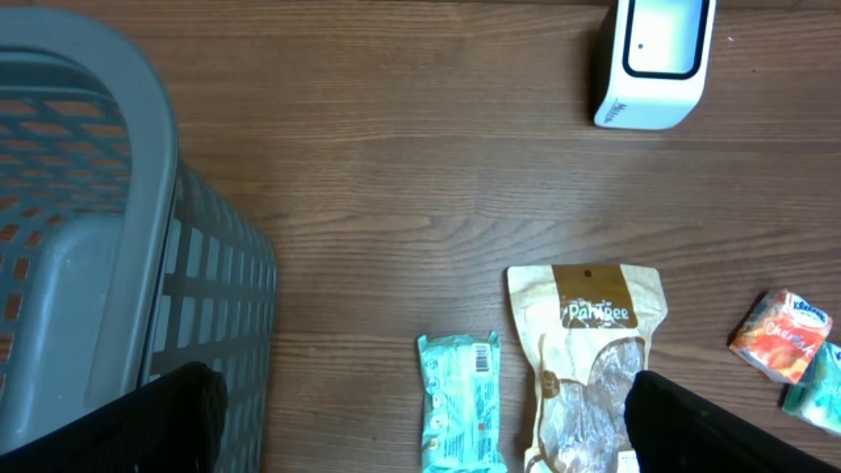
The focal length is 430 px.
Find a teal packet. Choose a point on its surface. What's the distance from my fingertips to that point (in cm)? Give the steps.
Where the fingertips would meet: pixel (418, 389), depth ≈ 9.5 cm
Teal packet: pixel (460, 359), depth ≈ 39.5 cm
Forward = object depth − fingertip depth = 39.5 − 9.5 = 30.0 cm
Right of the fingertips ≈ 3.6 cm
Down from the fingertips ≈ 7.8 cm
Distance = √(forward² + right² + down²) = √(30.0² + 3.6² + 7.8²) = 31.2 cm
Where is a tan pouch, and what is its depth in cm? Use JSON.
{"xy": [588, 309], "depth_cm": 39.0}
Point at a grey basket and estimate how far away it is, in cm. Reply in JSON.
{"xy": [138, 271], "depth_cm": 13.1}
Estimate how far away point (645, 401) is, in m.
0.089
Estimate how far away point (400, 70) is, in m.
0.471
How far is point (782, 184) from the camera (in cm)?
44.4
